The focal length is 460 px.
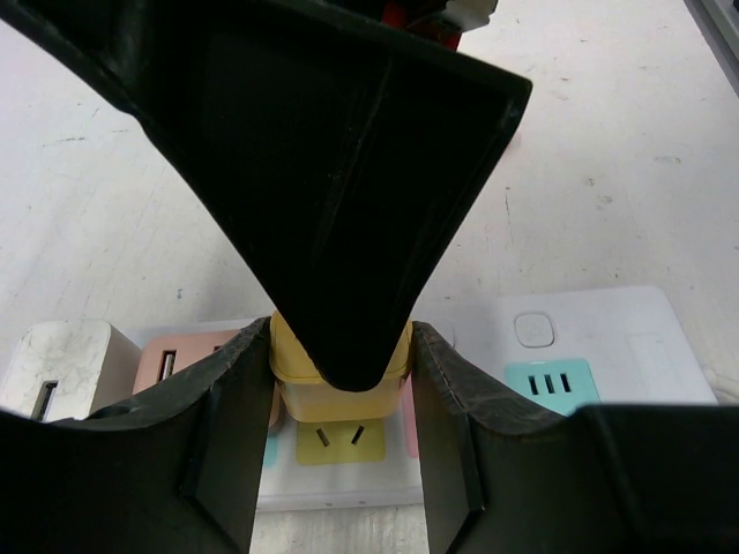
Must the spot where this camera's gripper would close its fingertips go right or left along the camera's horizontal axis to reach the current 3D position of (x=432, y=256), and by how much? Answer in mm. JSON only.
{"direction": "right", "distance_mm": 21}

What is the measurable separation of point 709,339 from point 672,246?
55mm

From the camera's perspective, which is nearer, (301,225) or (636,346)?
(301,225)

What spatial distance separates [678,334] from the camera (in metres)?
0.183

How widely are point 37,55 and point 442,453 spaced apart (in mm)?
517

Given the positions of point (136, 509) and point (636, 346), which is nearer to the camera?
point (136, 509)

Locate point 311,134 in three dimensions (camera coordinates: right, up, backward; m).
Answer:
(-0.009, 0.028, -0.086)

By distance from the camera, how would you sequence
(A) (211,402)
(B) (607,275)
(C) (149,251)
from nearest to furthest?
1. (A) (211,402)
2. (B) (607,275)
3. (C) (149,251)

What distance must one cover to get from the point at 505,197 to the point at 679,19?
237 mm

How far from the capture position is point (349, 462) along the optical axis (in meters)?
0.170

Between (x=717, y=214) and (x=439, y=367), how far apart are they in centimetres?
24.1

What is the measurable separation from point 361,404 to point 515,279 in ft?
0.436

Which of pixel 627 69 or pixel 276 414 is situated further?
pixel 627 69

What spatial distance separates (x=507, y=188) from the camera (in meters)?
0.274

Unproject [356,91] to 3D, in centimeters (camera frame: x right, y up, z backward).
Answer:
(-0.1, 3.5, -8.3)

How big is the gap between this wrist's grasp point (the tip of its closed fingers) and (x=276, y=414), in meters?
0.044

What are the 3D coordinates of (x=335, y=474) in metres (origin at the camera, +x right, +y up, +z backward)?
(-0.010, -0.073, -0.169)

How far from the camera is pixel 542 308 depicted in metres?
0.196

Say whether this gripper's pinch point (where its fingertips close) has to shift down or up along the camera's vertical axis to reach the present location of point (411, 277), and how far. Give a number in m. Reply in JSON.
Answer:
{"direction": "up", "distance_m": 0.018}

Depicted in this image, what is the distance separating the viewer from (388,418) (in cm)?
17.6

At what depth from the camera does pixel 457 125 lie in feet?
0.278

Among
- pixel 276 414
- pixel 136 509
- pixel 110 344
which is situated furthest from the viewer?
pixel 276 414

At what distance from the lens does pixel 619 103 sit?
12.00 inches

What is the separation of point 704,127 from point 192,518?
1.155 feet

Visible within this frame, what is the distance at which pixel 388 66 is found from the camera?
79mm

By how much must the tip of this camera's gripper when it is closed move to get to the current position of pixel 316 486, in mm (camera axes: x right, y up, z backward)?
(-11, -60, -18)

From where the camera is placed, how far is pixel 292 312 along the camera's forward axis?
0.333ft
